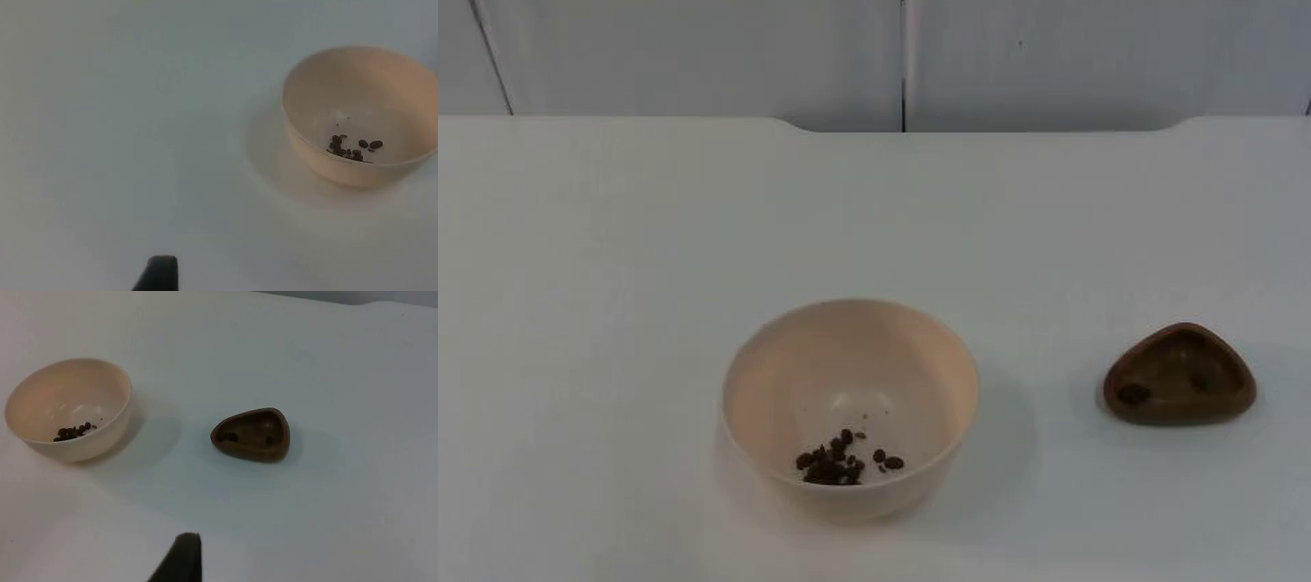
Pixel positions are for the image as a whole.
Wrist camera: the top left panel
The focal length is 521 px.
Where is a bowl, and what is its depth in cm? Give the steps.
Pixel: (367, 114)
Edge pixels: (295, 152), (430, 72)
Span in pixels = √((430 − 295)² + (152 − 72)²) = 157 px
Real span ≈ 14.4 cm
Distance = focal length × real span ÷ span in pixels = 521 × 14.4 ÷ 157 = 47.8 cm
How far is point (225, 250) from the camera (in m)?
0.441
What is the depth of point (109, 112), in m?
0.550
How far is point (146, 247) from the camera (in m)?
0.445
